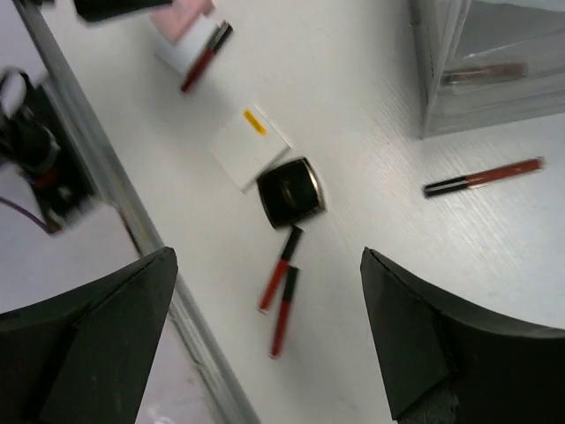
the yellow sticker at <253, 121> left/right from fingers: left: 2.9 cm
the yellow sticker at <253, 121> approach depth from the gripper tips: 26.0 cm
